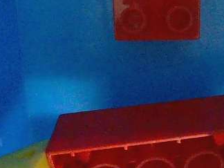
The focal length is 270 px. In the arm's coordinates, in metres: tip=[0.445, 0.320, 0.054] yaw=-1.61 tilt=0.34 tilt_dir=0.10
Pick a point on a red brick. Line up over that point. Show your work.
Red brick: at (151, 153)
Going straight down, the gripper lands at: (155, 156)
Error right in the picture ~ -0.001 m
Error up in the picture ~ 0.004 m
Picture right, in the arm's axes = (cos(yaw), sin(yaw)) = (cos(-1.61), sin(-1.61)) = (-0.039, -0.999)
Picture up, in the arm's axes = (-sin(yaw), cos(yaw)) = (0.999, -0.039)
Move = error right * picture right + error up * picture up = -0.001 * (-0.039, -0.999) + 0.004 * (0.999, -0.039) = (0.004, 0.001) m
Target = tip + move = (0.445, 0.320) + (0.004, 0.001) = (0.449, 0.321) m
Distance to move = sqrt(0.004**2 + 0.001**2) = 0.004 m
Lined up before the move (within 0.02 m)? 0.004 < 0.02, so yes
